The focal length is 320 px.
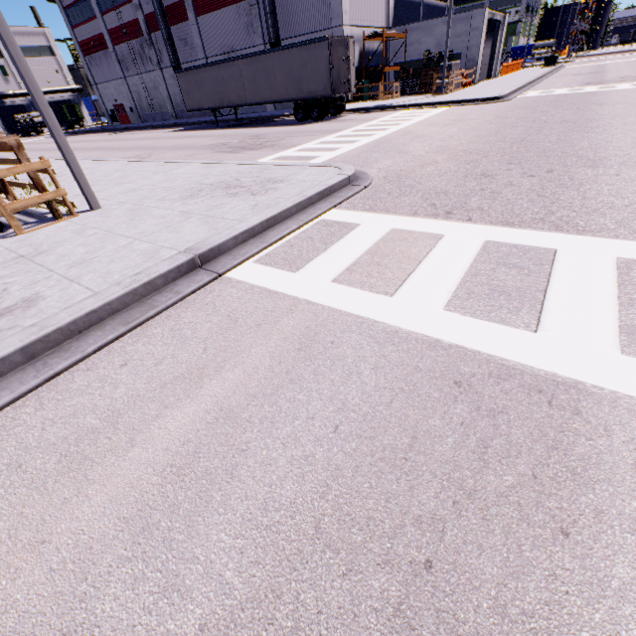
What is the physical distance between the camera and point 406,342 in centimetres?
297

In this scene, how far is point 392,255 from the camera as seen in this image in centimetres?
440

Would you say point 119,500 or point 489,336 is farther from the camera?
point 489,336

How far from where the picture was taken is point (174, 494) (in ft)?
6.79

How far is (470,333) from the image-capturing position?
9.76 feet

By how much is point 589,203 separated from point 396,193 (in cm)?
322

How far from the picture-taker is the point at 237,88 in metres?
23.0

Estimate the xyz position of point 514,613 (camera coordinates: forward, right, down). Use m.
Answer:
(1.45, 0.90, 1.35)

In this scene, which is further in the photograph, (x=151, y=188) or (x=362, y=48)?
(x=362, y=48)

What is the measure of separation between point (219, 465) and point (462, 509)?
5.10ft

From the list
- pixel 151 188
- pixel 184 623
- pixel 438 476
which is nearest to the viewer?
pixel 184 623

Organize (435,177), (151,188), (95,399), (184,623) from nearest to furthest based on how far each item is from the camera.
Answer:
(184,623) → (95,399) → (435,177) → (151,188)

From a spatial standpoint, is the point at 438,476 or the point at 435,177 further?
the point at 435,177

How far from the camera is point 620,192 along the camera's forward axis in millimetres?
5309

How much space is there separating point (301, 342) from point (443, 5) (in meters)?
51.6

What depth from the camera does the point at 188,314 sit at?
12.4 ft

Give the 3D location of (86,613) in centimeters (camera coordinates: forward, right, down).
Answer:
(162, -118, 151)

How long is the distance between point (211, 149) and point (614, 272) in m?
16.4

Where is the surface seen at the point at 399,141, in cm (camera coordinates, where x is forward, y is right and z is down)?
(1138, 293, -631)

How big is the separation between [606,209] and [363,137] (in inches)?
407

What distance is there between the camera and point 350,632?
4.80 ft

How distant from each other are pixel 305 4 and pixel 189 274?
30.8 m

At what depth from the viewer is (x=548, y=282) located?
348 cm
